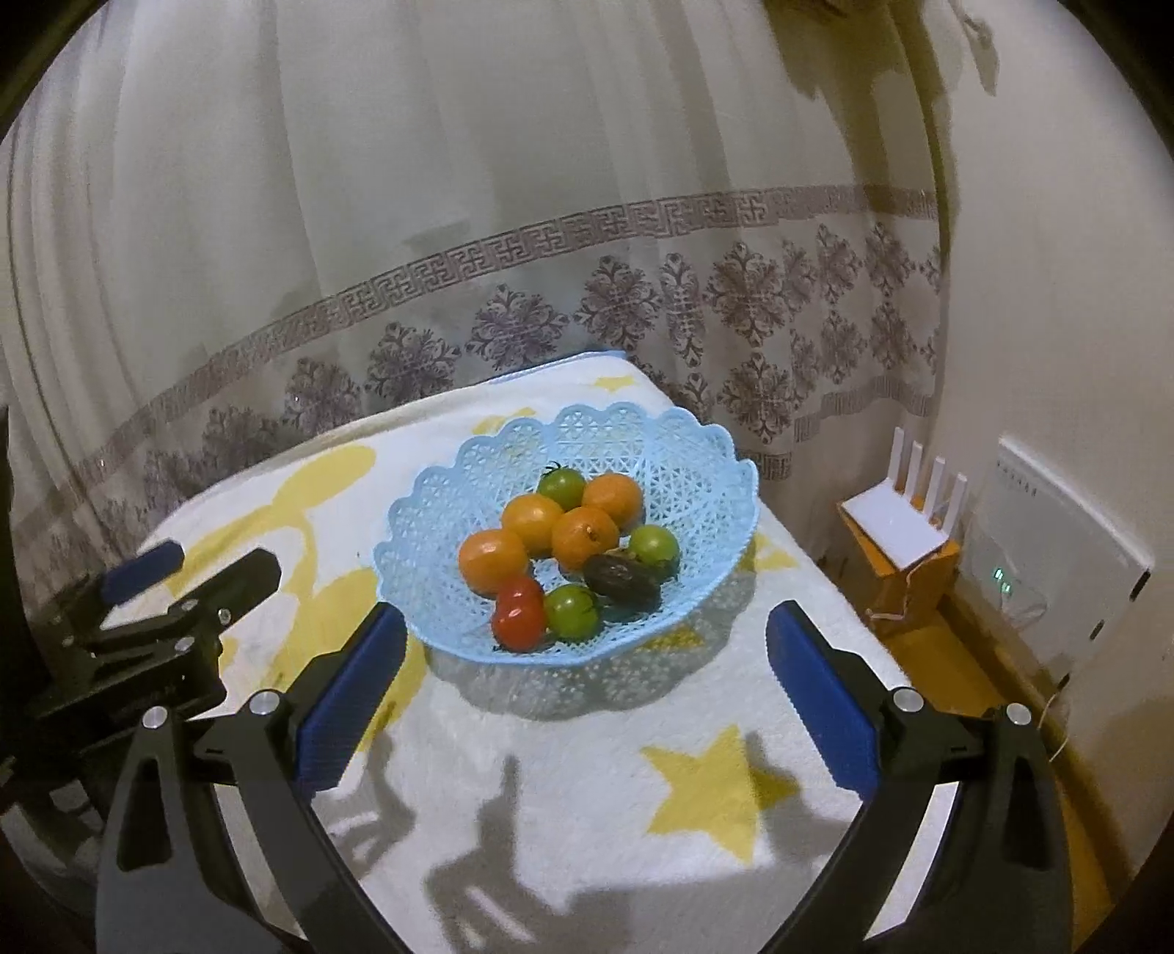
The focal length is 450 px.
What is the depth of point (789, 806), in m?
0.13
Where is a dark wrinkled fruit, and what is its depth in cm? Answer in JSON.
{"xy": [617, 577], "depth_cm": 21.4}
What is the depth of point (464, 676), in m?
0.22
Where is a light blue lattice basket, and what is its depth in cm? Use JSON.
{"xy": [698, 492], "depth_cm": 27.0}
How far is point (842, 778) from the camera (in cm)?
6.3
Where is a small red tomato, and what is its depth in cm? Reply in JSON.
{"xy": [519, 624], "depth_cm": 20.3}
